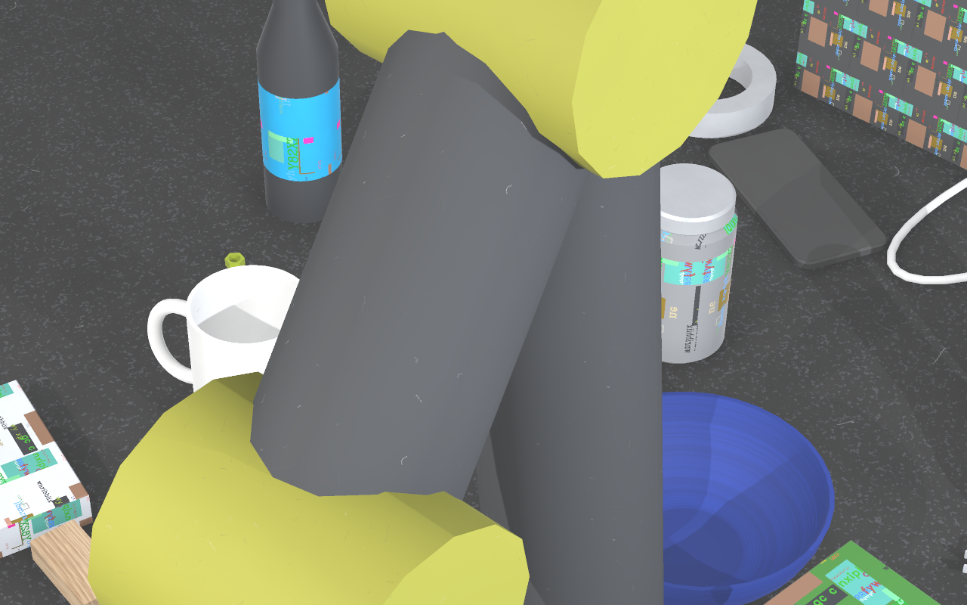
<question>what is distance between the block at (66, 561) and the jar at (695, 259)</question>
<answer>roughly 0.46 m</answer>
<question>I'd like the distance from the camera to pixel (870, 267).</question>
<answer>roughly 1.61 m</answer>
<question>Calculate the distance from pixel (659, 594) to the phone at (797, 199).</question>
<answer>roughly 0.69 m</answer>
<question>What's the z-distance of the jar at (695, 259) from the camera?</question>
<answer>roughly 1.46 m</answer>
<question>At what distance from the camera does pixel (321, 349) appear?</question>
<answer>roughly 0.75 m</answer>
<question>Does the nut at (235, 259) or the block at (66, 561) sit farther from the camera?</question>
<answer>the nut</answer>
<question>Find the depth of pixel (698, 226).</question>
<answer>roughly 1.45 m</answer>
